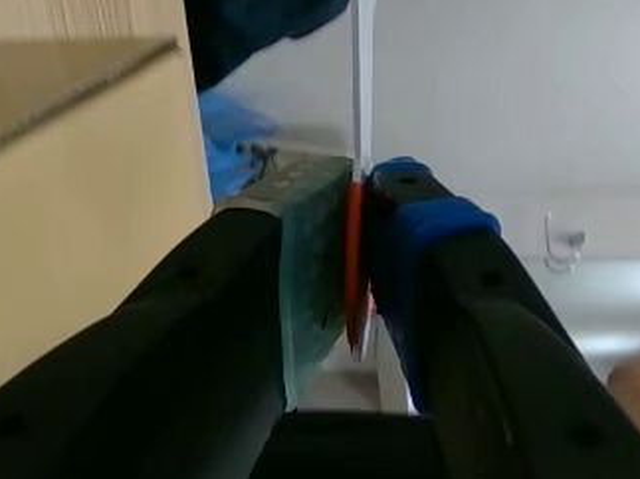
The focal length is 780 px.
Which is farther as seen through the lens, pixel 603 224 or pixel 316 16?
pixel 603 224

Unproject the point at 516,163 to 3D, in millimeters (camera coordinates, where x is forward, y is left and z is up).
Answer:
(2237, -579, 224)

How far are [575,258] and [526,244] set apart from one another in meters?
0.166

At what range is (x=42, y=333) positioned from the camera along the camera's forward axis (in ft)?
0.490

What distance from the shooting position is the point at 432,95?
1.877 metres

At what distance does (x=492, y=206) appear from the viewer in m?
2.548

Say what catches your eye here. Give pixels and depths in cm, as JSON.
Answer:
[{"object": "box", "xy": [10, 210], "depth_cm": 13.7}]

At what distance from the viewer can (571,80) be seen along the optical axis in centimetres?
172.5

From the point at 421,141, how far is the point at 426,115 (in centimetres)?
16.7

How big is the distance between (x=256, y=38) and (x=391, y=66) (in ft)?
3.909

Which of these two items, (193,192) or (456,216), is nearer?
(456,216)

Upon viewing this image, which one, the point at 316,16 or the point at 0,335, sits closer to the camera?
the point at 0,335

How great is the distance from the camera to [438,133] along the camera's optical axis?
6.841 ft

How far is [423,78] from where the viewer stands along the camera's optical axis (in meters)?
1.790

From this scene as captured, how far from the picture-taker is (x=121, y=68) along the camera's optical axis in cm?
17.4

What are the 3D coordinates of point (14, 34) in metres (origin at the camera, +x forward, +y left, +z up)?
(0.311, 0.116, 0.080)

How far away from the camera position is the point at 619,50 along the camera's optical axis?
1576 millimetres

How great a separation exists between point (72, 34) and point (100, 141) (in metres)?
0.208
